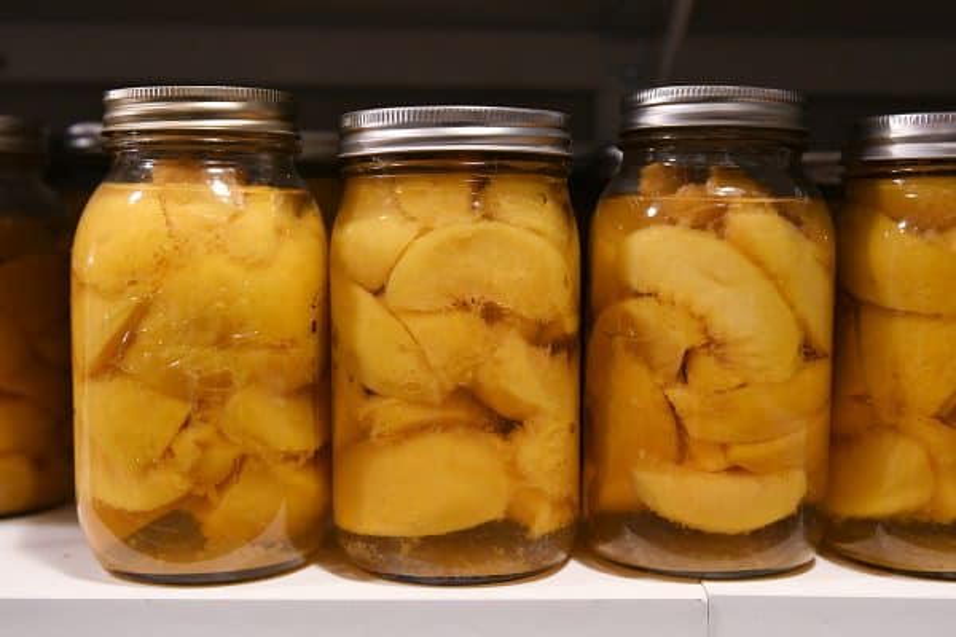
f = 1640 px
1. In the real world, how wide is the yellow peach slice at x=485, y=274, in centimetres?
Close to 3.1 centimetres.
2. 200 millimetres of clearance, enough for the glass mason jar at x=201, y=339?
Yep.
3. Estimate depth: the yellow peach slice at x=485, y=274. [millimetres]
About 593 millimetres from the camera.
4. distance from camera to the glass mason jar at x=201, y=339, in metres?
Approximately 0.595 metres.
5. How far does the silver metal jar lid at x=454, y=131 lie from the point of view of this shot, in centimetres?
About 59.5 centimetres.
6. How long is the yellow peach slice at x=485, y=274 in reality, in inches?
2.6 inches or so.
